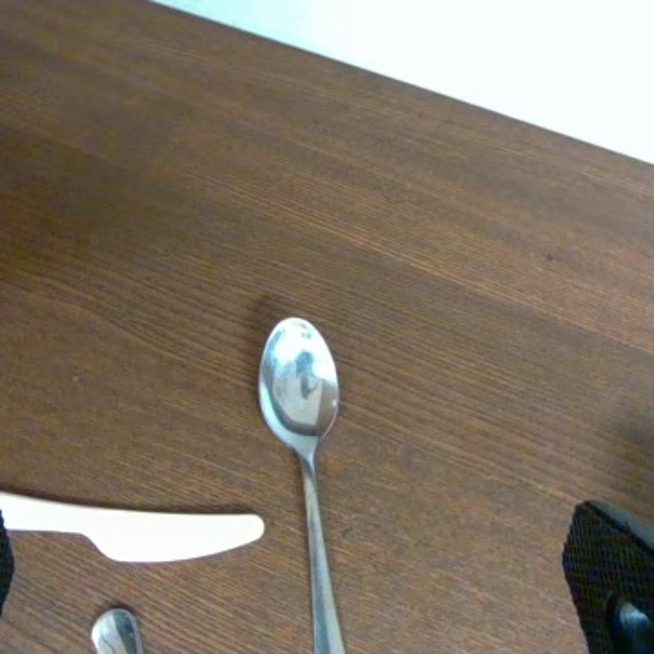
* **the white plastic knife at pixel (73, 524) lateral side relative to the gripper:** left
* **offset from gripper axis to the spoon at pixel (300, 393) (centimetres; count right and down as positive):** (0.4, 8.7)
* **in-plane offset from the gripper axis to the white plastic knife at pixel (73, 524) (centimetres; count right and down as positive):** (-10.3, 13.2)
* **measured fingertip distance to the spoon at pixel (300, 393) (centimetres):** 20.1
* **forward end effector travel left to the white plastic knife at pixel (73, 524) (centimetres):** 13.7
